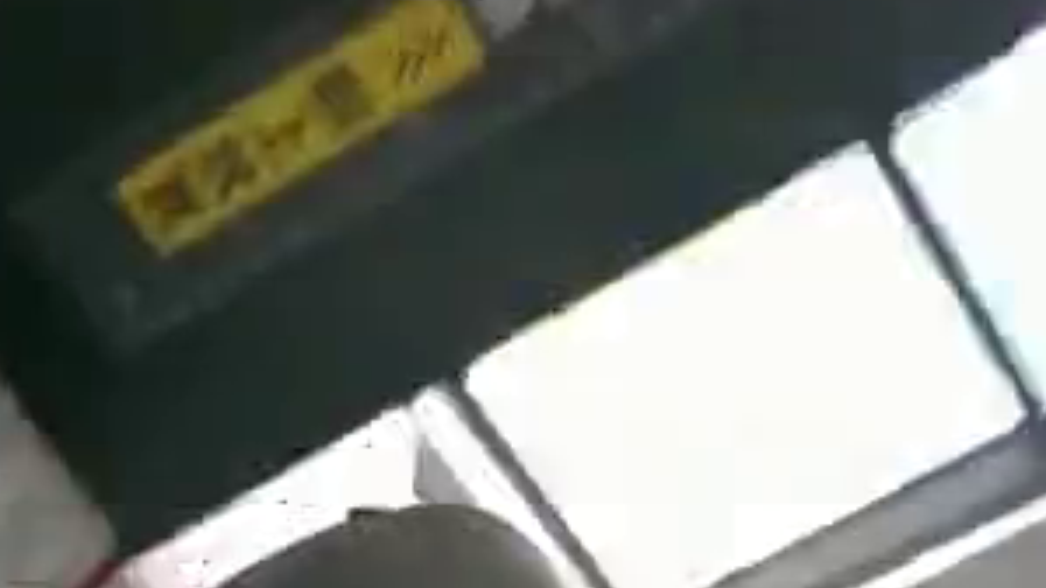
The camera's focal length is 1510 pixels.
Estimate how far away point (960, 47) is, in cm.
31.9
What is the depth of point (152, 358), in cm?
35.9
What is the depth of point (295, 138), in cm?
33.4
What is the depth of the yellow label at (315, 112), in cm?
35.1
